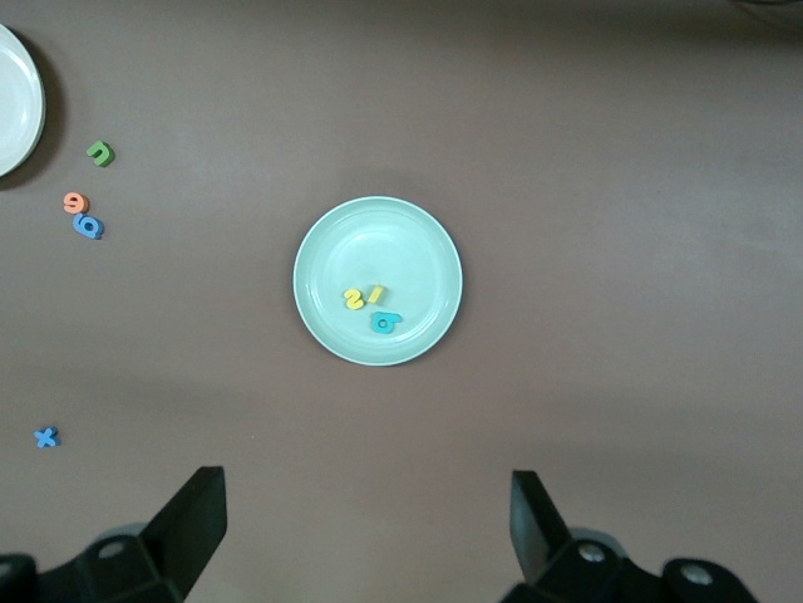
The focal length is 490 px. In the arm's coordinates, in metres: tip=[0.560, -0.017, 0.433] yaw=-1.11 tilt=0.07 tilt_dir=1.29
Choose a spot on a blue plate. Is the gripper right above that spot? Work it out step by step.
Blue plate: at (372, 241)
Spot straight below the gripper: (410, 327)
Gap right in the image ~ -0.045 m
Gap up in the image ~ 0.105 m
Image right, in the arm's axes = (cos(yaw), sin(yaw)) = (cos(-1.11), sin(-1.11)) = (0.445, -0.896)
Image up, in the arm's axes = (-sin(yaw), cos(yaw)) = (0.896, 0.445)
Move = gap right * image right + gap up * image up = -0.045 * (0.445, -0.896) + 0.105 * (0.896, 0.445) = (0.074, 0.087) m
New position = tip + move = (0.560, -0.017) + (0.074, 0.087) = (0.634, 0.070) m
Length of the move = sqrt(0.074**2 + 0.087**2) = 0.114 m
Lined up (within 0.02 m)? 0.114 >= 0.02, so no
